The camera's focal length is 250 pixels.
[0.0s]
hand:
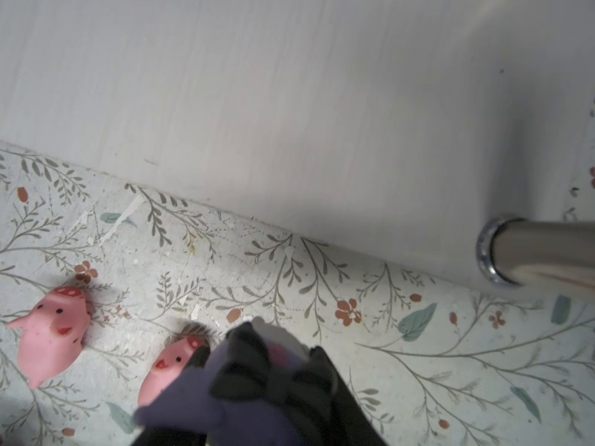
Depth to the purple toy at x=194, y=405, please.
about 6.1 centimeters
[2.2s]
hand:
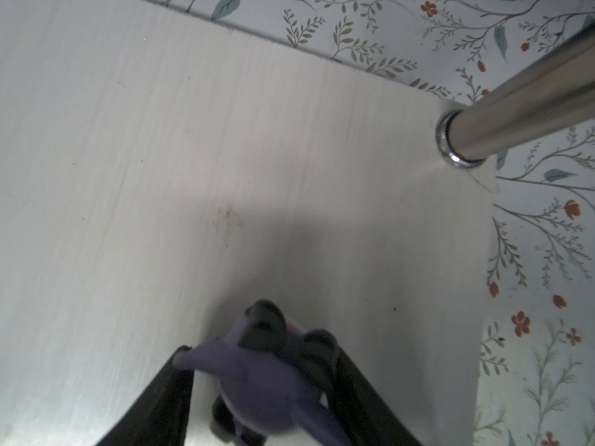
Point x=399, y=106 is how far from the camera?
about 13.9 centimeters
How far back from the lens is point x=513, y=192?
about 23.5 centimeters
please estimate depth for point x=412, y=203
about 13.4 centimeters
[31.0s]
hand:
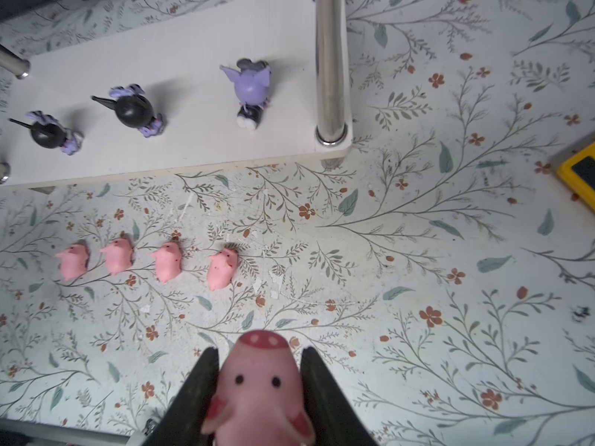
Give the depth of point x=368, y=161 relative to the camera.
about 31.1 centimeters
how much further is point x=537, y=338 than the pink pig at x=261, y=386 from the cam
about 19.5 centimeters
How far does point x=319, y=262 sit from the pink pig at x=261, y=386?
about 22.8 centimeters
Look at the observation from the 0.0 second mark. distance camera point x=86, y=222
about 14.7 centimeters
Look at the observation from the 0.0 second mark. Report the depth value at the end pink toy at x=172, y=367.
about 13.8 centimeters
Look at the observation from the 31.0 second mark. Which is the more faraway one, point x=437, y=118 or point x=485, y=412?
point x=437, y=118
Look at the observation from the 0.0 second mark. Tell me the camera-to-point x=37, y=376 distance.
about 12.4 centimeters
